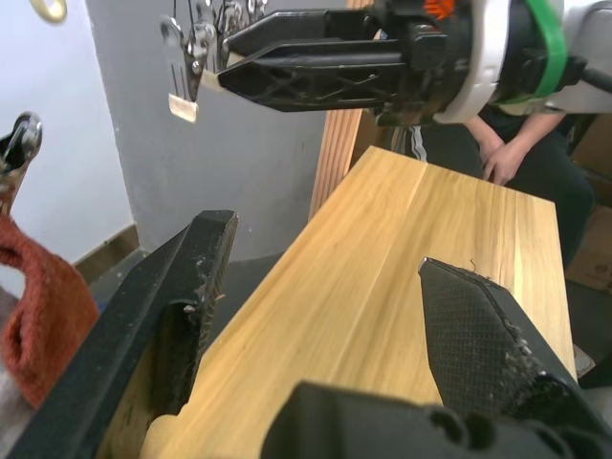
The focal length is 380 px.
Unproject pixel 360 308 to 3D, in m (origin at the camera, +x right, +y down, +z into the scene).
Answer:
(0.050, 0.075, 0.350)

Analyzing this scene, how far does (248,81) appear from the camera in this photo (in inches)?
5.67

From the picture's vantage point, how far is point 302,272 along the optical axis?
391mm

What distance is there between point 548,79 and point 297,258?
287 mm

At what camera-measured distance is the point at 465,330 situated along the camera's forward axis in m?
0.080

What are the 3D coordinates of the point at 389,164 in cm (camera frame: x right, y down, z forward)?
(11.8, -8.9, 53.5)

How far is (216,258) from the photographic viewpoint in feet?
0.239

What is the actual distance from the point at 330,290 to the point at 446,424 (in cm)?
31.9

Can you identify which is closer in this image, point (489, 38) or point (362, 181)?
point (489, 38)

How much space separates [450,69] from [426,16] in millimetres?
23

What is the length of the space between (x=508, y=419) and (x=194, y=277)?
0.060 meters

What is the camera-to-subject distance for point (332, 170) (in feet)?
1.904

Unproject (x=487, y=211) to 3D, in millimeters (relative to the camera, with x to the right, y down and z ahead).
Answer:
(211, -19, 438)

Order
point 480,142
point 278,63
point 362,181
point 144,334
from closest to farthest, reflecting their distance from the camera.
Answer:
point 144,334 → point 278,63 → point 362,181 → point 480,142

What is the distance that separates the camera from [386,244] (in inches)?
16.10

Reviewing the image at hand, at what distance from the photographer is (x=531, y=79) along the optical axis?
158mm

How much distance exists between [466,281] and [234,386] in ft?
0.809

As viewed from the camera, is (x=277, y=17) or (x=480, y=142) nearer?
(x=277, y=17)

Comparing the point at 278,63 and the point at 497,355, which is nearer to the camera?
the point at 497,355

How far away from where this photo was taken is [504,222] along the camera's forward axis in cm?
42.2

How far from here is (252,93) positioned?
14.8cm

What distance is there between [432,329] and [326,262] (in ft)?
1.000

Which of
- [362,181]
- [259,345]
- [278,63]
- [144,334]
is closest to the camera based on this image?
[144,334]
